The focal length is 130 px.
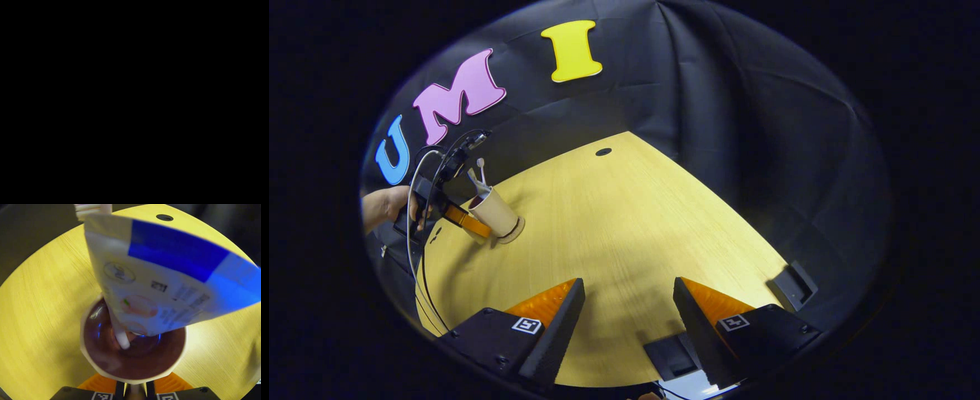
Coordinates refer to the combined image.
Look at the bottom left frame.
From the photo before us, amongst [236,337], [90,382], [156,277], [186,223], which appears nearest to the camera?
[156,277]

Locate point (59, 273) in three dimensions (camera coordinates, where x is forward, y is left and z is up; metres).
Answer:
(0.230, 0.152, 0.072)

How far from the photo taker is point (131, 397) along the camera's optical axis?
66mm

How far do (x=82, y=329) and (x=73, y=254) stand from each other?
23.9 centimetres

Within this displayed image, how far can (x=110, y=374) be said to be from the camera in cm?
7.6

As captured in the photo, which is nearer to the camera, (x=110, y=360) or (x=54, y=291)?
(x=110, y=360)

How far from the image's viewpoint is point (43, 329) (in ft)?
0.633

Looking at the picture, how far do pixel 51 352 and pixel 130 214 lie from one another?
416 mm

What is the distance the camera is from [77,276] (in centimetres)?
22.3

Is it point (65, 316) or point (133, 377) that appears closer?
point (133, 377)

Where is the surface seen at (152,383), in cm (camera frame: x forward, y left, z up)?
(7.2, -1.6, -6.9)

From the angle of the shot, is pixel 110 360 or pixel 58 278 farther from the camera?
pixel 58 278

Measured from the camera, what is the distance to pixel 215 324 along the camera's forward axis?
0.599 feet

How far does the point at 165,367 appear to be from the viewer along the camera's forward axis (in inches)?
3.11

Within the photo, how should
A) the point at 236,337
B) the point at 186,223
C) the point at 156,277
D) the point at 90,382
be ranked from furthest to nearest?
the point at 186,223 > the point at 236,337 > the point at 90,382 > the point at 156,277

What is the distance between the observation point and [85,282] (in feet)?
0.711

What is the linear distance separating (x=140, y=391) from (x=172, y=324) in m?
0.066

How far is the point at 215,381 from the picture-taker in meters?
0.141

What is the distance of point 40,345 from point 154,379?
0.225 metres

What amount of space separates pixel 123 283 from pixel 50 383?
10.51 inches

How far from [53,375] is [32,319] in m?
0.139

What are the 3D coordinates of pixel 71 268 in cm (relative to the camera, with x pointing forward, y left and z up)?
(23.0, 12.3, 8.0)

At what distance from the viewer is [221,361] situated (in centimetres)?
15.5
